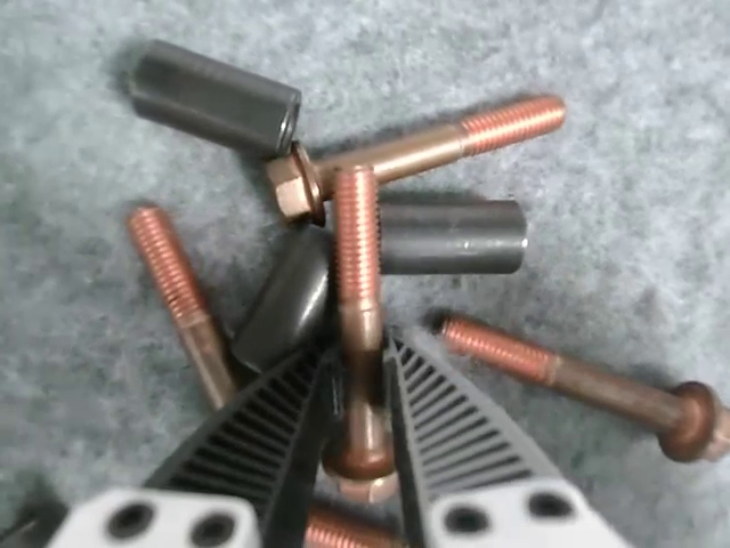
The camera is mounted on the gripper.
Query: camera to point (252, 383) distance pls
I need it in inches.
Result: Roughly 4.2 in.
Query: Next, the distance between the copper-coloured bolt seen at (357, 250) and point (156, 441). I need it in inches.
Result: Roughly 2.6 in.
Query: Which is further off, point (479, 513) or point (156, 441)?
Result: Point (156, 441).
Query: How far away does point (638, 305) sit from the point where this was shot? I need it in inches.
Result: Roughly 5.3 in.
